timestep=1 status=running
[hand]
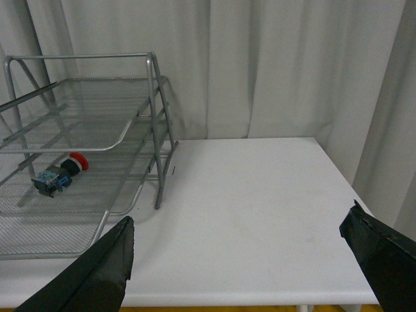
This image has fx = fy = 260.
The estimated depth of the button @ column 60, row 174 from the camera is 503mm.
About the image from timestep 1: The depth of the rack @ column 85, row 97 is 657mm.
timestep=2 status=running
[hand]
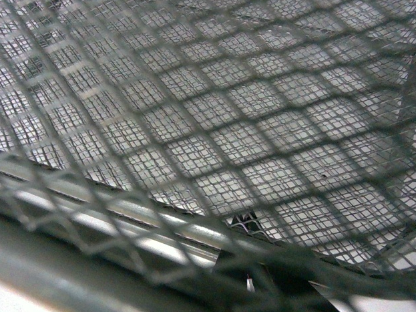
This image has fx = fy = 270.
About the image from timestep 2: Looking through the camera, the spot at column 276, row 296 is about 64mm away.
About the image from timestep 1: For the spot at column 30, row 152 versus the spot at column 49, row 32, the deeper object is the spot at column 49, row 32.
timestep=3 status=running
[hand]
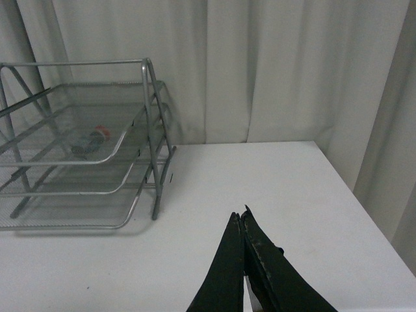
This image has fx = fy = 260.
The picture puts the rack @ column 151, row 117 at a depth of 460mm.
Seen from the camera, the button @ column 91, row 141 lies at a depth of 447mm.
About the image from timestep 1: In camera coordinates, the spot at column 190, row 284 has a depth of 359mm.
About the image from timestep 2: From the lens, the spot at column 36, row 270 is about 78mm away.
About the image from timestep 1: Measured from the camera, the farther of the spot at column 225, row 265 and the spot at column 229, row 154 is the spot at column 229, row 154.
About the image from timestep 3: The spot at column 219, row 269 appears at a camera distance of 69mm.
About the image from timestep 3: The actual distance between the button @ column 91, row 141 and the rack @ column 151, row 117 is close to 110mm.
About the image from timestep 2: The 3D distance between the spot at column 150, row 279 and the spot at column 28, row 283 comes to 36mm.
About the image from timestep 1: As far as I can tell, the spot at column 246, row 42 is 591mm from the camera.
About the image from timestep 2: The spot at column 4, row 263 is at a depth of 79mm.
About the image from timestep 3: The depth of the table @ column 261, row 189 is 548mm.
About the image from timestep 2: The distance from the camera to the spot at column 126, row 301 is 69mm.
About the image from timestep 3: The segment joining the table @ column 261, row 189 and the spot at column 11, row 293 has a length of 450mm.
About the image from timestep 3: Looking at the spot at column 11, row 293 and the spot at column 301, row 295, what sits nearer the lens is the spot at column 301, row 295.
